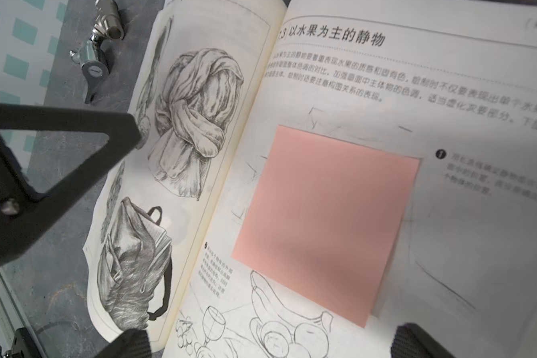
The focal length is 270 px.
Query: In the camera's image, would moving the used sticky note straight to the right head it toward the open sketch book?
(1) yes
(2) no
Result: 1
Query: If a detector's box slid from the open sketch book onto the used sticky note by mistake, did it slide left or right?
(1) right
(2) left
Result: 2
